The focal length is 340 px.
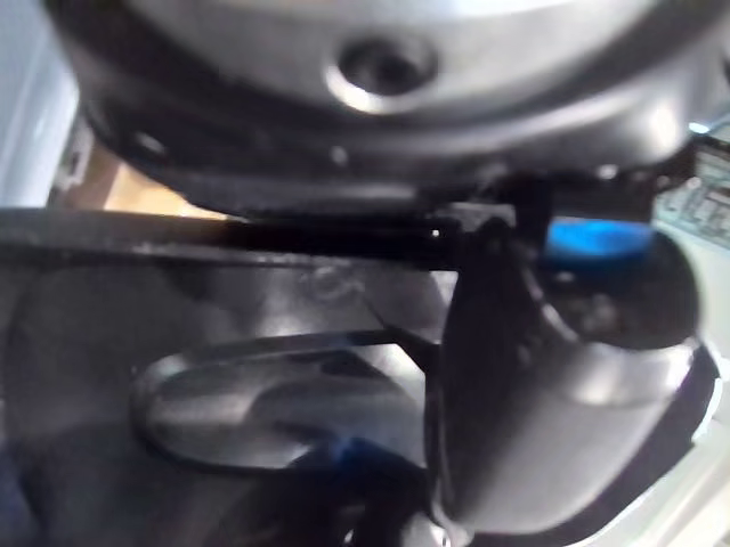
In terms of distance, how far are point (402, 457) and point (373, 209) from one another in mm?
84

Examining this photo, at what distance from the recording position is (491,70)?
1.65 inches

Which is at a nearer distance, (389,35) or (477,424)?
(389,35)

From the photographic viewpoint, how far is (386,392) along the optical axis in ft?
0.349

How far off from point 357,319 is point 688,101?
0.267ft

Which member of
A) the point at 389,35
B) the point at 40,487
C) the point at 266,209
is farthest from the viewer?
the point at 40,487

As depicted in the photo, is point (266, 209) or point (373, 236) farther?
point (373, 236)

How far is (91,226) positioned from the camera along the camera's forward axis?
3.60 inches

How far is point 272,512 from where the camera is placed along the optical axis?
0.100 m

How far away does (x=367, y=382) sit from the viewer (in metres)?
0.106

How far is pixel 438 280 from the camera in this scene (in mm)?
97

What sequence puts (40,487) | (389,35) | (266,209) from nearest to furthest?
1. (389,35)
2. (266,209)
3. (40,487)

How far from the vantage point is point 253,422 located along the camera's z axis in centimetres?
10.3

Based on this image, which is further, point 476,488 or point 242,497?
point 242,497

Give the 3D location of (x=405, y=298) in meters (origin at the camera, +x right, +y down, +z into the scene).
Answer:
(0.007, 0.002, 0.099)

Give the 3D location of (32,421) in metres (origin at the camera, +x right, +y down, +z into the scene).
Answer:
(-0.094, 0.035, 0.090)

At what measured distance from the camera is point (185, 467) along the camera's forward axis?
0.320 ft

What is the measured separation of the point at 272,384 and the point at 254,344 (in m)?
0.013

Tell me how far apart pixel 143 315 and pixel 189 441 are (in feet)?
0.128

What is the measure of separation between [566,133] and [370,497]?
105 millimetres

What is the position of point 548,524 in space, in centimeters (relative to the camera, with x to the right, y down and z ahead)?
(3.3, 4.6, 6.7)

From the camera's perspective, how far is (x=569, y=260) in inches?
2.05
